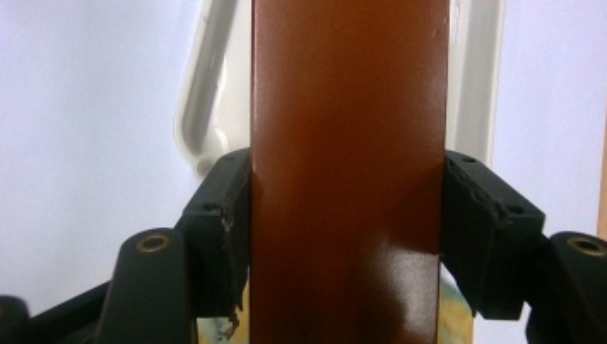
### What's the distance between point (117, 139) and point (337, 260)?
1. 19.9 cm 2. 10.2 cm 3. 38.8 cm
1

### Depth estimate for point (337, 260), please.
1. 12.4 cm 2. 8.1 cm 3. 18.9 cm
2

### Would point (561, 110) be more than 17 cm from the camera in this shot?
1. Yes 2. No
1

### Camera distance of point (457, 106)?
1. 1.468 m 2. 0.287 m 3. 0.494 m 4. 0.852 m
2

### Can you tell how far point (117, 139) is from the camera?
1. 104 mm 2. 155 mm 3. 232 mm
3

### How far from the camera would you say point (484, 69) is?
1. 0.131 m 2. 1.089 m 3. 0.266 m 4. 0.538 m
3

